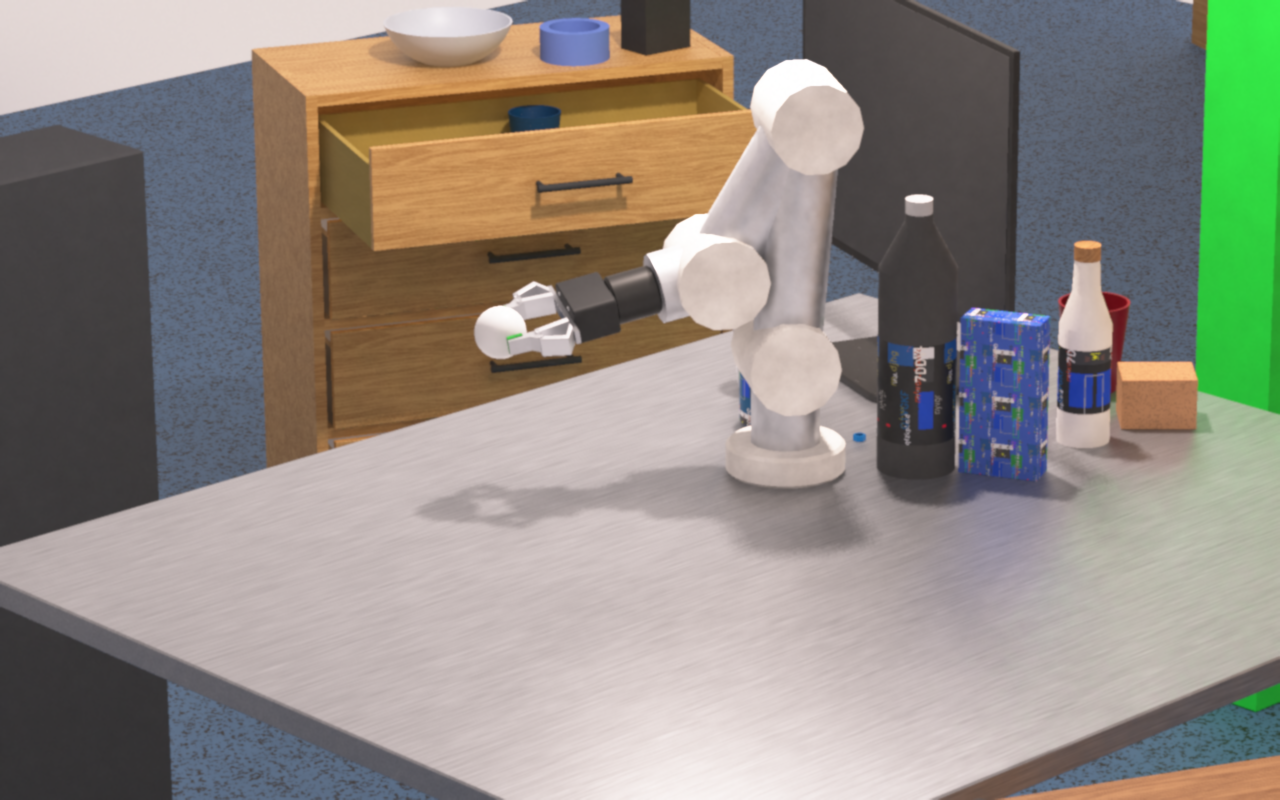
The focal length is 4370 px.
Input: Check which is bigger: the box near <1004, 394> or the bottle near <1084, 356>. Answer in a sentence.
Output: Of the box near <1004, 394> and the bottle near <1084, 356>, the object with the longer maximum extent is the bottle.
Input: Please report the distance between the lens and the bottle near <1084, 356>. Roughly is fine. Answer in a sentence.
Output: From the viewpoint of this photo, the bottle near <1084, 356> is 4.9 m away.
Input: Would you mind estimating how wide the box near <1004, 394> is? Roughly is fine. Answer in a sentence.
Output: The real width of the box near <1004, 394> is roughly 0.1 m.
Input: Tell me if the bottle near <1084, 356> would slide into a 0.1 m opening without touching the sides. True or false?
Output: True.
